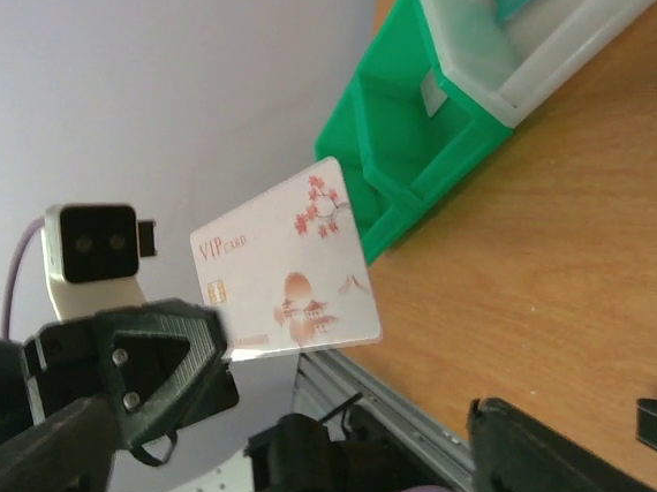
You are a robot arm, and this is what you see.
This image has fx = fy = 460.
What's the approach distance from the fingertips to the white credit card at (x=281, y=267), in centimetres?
That'd be 6.2 centimetres.
